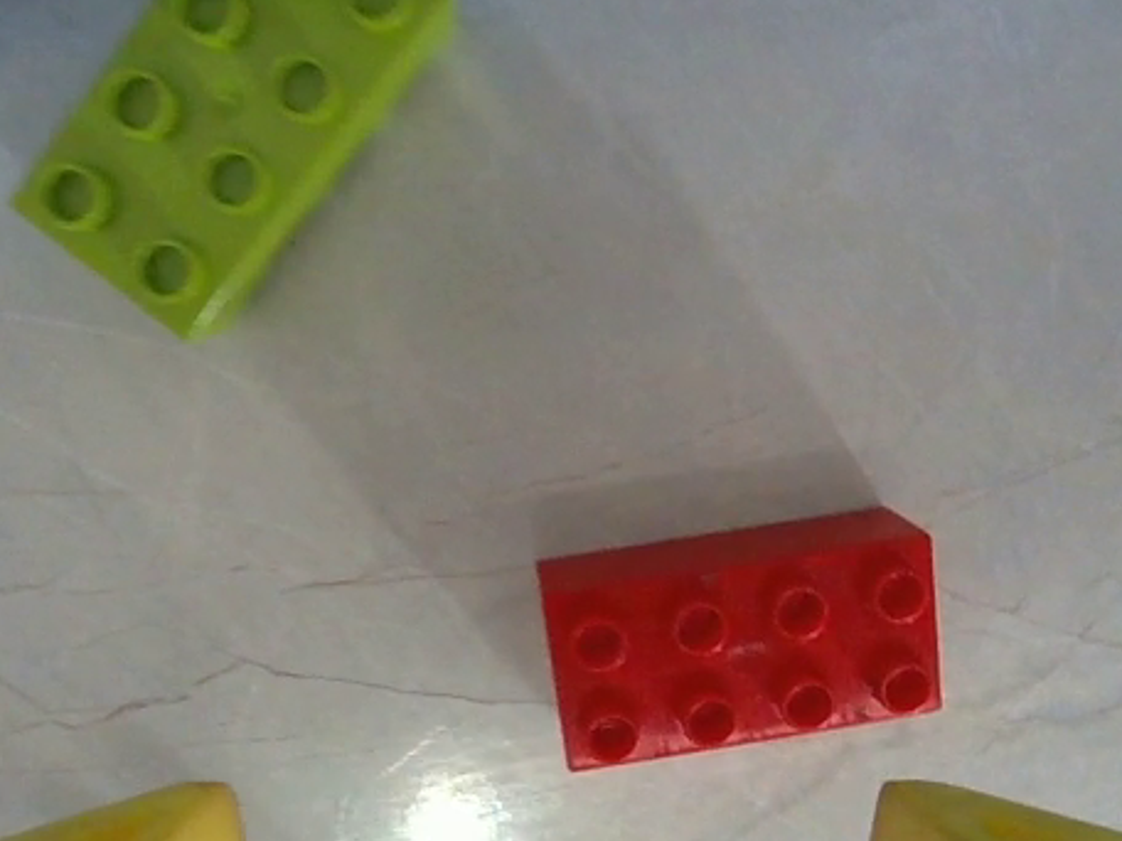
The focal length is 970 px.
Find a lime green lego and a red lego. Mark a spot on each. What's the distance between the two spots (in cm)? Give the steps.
Lime green lego: pixel (296, 23), depth ≈ 13.3 cm
Red lego: pixel (788, 628), depth ≈ 15.3 cm
Offset in the image plane ≈ 11.3 cm
Depth offset = 15.3 − 13.3 = 2.0 cm
Straight-line distance = √(offset in the image plane² + depth offset²) = √(11.3² + 2.0²) = 11.5 cm
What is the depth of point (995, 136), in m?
0.16
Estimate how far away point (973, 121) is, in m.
0.16
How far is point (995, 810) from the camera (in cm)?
8.2
